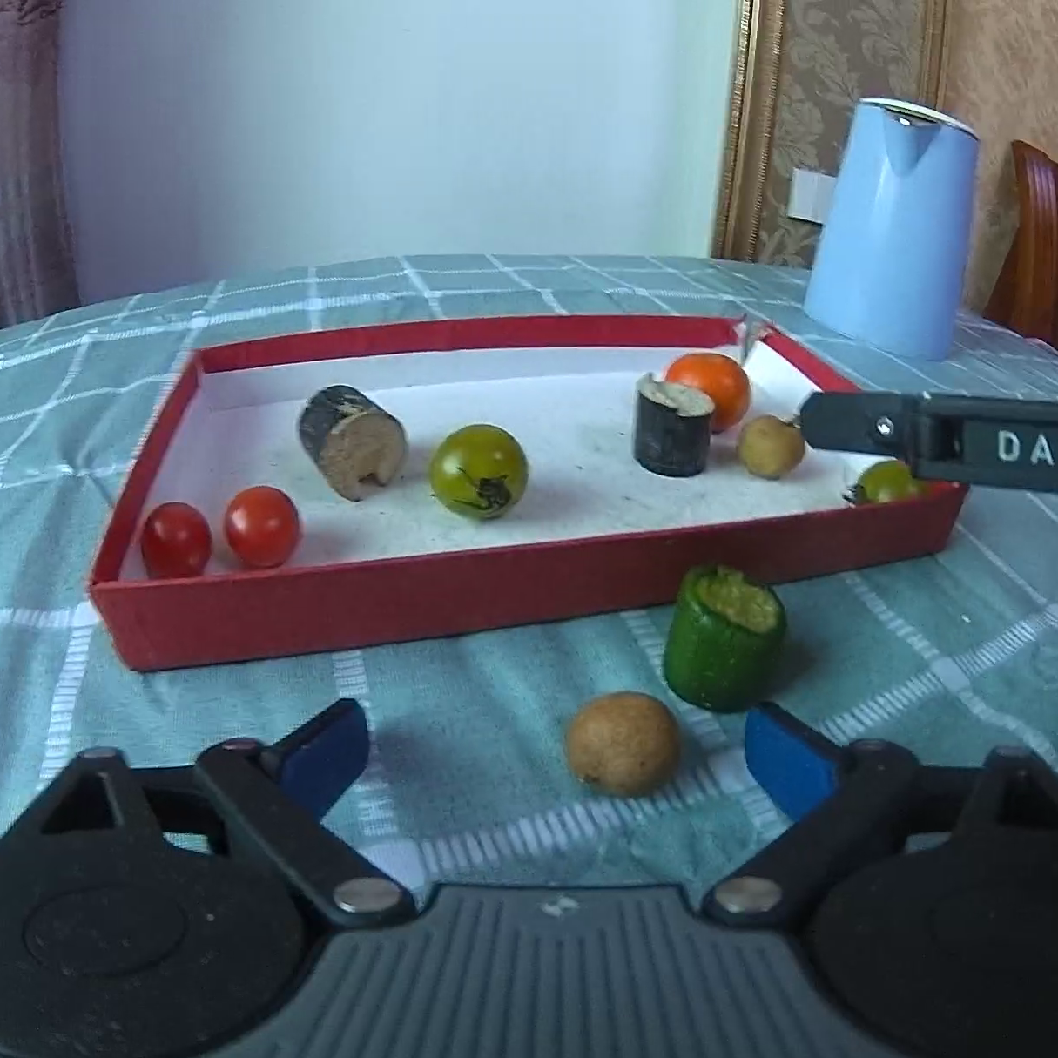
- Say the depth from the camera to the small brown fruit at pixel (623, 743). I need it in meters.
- 0.141 meters.
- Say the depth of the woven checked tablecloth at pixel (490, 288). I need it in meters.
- 0.498 meters.
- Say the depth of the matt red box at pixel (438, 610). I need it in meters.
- 0.175 meters.
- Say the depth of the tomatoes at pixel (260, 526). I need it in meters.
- 0.189 meters.
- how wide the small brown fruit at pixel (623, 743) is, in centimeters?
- 2.7 centimeters.
